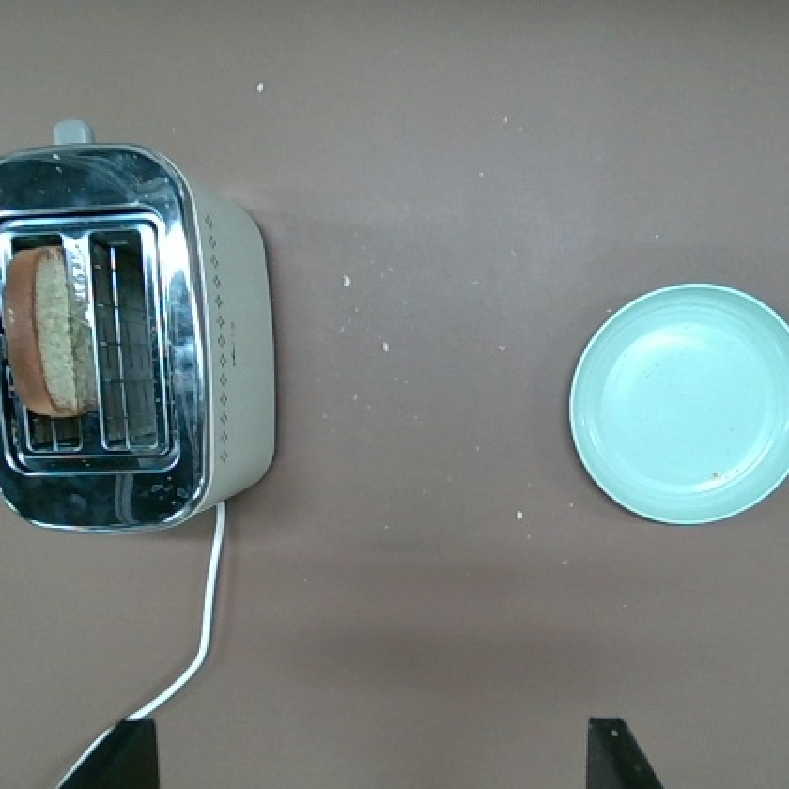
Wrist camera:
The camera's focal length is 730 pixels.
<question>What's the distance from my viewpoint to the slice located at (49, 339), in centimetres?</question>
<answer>43 cm</answer>
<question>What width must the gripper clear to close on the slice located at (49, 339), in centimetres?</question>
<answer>5 cm</answer>
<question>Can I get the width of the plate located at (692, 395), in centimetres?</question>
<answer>20 cm</answer>
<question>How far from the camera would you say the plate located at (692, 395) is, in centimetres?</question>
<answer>61 cm</answer>
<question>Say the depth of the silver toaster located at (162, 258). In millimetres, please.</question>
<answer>452 mm</answer>
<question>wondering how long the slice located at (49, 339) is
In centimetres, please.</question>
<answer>10 cm</answer>
